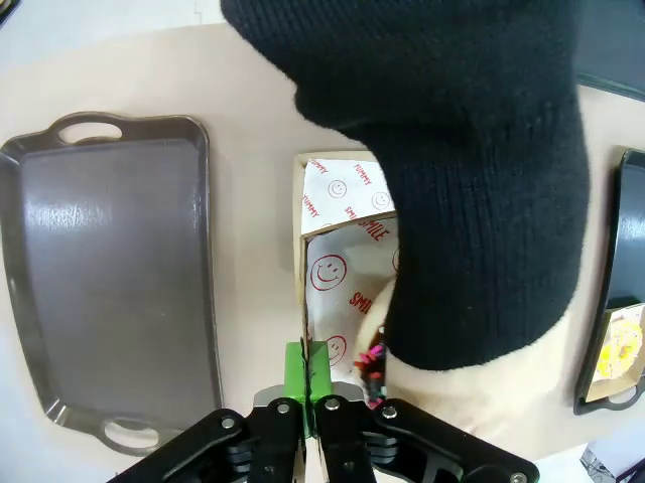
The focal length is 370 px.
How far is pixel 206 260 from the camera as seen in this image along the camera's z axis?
0.36m

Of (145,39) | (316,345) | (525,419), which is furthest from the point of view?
(525,419)

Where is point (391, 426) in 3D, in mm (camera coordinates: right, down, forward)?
(19, 50, 91)

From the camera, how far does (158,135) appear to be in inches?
12.90

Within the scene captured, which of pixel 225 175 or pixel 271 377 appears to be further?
pixel 271 377

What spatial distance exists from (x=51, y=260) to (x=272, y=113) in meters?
0.31

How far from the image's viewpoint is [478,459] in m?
0.07

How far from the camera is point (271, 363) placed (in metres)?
0.39

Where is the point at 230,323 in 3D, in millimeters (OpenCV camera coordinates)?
(-98, 83, 377)

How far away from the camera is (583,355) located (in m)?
0.41

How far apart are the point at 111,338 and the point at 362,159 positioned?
34.7 centimetres

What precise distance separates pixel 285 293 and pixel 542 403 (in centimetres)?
40.2

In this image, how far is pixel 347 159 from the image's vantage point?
34.6 cm

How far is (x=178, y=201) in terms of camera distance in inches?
13.62

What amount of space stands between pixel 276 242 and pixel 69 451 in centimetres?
49.3

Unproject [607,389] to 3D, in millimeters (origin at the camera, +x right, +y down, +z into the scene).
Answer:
(430, 216, 397)

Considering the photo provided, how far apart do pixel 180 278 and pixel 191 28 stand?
263 mm

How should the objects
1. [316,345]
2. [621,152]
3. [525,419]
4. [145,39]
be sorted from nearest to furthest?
[316,345] → [145,39] → [621,152] → [525,419]

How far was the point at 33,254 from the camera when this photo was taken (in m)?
0.35

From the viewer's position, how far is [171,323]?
1.217 ft

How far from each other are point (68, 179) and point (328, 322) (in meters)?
0.35

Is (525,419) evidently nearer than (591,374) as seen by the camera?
No

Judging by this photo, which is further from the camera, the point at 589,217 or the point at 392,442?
the point at 589,217
